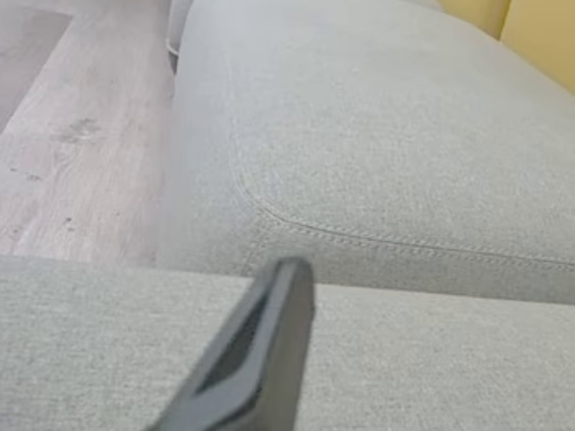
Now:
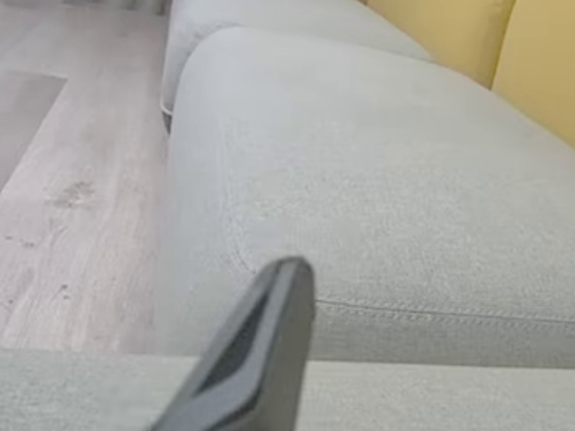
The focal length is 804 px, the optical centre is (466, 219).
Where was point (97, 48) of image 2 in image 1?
out of view
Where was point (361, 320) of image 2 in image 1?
[363, 251]
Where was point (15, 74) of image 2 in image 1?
[21, 9]
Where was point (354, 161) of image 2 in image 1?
[361, 99]
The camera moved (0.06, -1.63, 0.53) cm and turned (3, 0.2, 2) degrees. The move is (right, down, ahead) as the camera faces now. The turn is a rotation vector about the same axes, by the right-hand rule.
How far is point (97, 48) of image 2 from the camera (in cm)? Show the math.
Match in image 1: out of view, so can't triangulate
Estimated depth ≈ 248.1 cm
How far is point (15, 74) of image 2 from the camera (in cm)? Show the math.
Match in image 1: (21, 9)
Lens distortion: too large to triangulate
Estimated depth ≈ 202.1 cm
